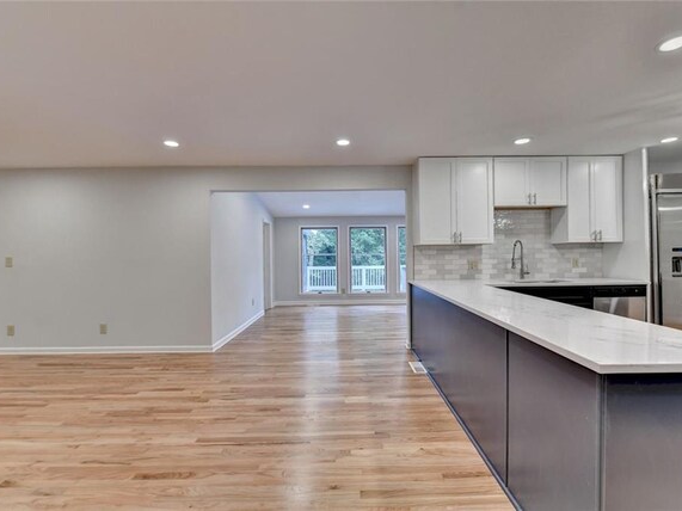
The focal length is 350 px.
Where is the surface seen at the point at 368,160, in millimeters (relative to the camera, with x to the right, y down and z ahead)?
(300, -1058, 3903)

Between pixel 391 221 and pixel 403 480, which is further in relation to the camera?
pixel 391 221

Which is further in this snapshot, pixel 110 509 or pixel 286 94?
pixel 286 94

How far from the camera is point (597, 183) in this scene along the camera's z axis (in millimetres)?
3934

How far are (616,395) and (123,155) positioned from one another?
4.26 metres

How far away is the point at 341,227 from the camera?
28.0 feet

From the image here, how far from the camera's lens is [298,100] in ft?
7.69

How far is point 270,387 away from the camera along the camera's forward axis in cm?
304

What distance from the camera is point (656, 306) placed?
141 inches

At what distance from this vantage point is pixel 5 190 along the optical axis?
13.2 feet

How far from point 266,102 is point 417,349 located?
2.96 m

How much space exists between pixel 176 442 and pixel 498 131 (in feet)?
11.2

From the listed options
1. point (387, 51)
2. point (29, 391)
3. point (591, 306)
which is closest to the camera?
point (387, 51)

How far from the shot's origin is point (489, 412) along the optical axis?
1.91 m

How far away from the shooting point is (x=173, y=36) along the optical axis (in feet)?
5.32

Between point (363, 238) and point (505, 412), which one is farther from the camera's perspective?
point (363, 238)

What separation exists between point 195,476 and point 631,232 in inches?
180

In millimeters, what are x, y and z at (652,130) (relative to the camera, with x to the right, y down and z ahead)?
(2706, -1086, 3133)

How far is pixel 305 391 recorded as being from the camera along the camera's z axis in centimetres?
295

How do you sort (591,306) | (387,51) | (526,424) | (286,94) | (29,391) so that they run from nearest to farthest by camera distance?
(526,424) → (387,51) → (286,94) → (29,391) → (591,306)

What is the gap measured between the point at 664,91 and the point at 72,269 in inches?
226

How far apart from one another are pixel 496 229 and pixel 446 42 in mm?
2931

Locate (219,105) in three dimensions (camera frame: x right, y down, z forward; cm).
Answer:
(-85, -104, 240)
